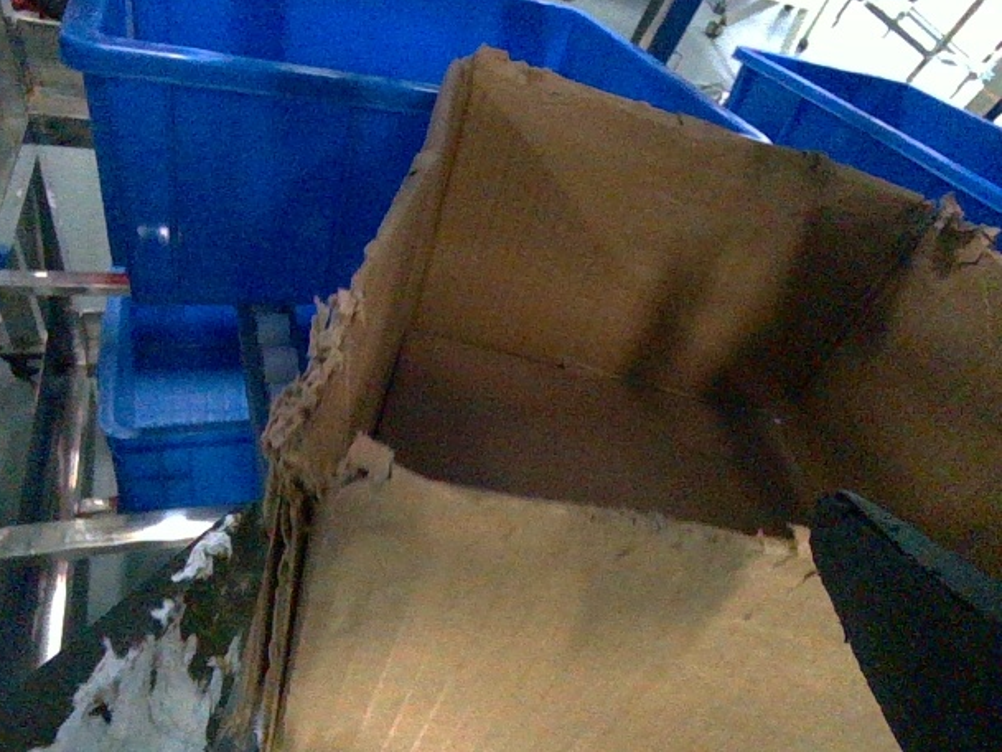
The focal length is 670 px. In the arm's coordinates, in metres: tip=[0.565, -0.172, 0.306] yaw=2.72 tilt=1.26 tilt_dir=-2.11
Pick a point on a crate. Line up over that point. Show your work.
Crate: at (261, 93)
Where the gripper would land: (451, 635)
Offset right in the image ≈ -0.099 m
Offset up in the image ≈ 0.315 m
Image right, in the arm's axes = (cos(yaw), sin(yaw)) = (cos(2.72), sin(2.72)) = (-0.912, 0.409)
Image up, in the arm's axes = (-sin(yaw), cos(yaw)) = (-0.409, -0.912)
Move = offset right × image right + offset up × image up = -0.099 × (-0.912, 0.409) + 0.315 × (-0.409, -0.912) = (-0.039, -0.328) m
New position = tip + move = (0.565, -0.172) + (-0.039, -0.328) = (0.526, -0.500) m
Length of the move = √((-0.039)² + (-0.328)²) = 0.330 m
Lined up before moving (within 0.02 m)? 0.330 ≥ 0.02, so no
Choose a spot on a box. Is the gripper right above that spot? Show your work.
Box: at (567, 414)
Where the gripper would land: (451, 635)
Offset right in the image ≈ 0.127 m
Offset up in the image ≈ 0.217 m
Image right, in the arm's axes = (cos(yaw), sin(yaw)) = (cos(2.72), sin(2.72)) = (-0.912, 0.409)
Image up, in the arm's axes = (-sin(yaw), cos(yaw)) = (-0.409, -0.912)
Move = offset right × image right + offset up × image up = 0.127 × (-0.912, 0.409) + 0.217 × (-0.409, -0.912) = (-0.205, -0.146) m
New position = tip + move = (0.565, -0.172) + (-0.205, -0.146) = (0.360, -0.318) m
Length of the move = √((-0.205)² + (-0.146)²) = 0.252 m
Lined up (within 0.02 m)? 0.252 ≥ 0.02, so no
